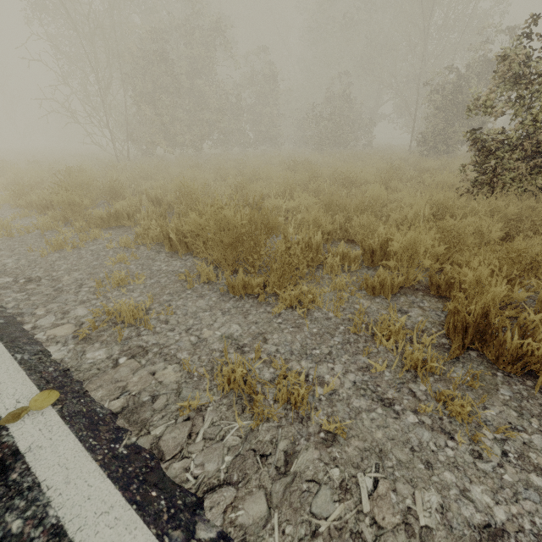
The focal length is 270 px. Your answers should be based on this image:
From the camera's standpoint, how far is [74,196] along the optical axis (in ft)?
14.8

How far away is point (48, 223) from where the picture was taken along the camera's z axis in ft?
14.8

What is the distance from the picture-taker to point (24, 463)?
1125 millimetres

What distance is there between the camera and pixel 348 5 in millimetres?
20594

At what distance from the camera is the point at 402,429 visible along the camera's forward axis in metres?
1.40

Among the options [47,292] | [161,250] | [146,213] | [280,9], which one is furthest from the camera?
[280,9]

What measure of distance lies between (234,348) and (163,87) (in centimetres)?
1555

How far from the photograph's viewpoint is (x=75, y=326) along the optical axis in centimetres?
216

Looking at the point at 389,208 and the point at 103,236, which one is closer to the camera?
the point at 103,236

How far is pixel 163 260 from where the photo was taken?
3.37 metres

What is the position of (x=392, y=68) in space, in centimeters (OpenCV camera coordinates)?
(1071, -1788, 2389)

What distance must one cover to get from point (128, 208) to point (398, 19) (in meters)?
24.6

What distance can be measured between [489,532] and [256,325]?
159 centimetres

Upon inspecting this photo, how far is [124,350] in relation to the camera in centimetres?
193

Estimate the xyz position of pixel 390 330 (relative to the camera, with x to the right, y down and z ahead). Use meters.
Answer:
(0.87, 0.43, 1.97)

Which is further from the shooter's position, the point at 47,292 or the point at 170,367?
the point at 47,292

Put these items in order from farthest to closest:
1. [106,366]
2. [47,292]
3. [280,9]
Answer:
[280,9] → [47,292] → [106,366]

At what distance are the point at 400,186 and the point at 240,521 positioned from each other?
21.9 feet

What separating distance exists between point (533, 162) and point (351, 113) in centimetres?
1662

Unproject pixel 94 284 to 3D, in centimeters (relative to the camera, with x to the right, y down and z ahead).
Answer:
(-185, 14, 285)

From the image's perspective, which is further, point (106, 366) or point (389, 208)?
point (389, 208)

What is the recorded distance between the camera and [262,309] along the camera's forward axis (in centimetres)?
238

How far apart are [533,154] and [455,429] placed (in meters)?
4.90
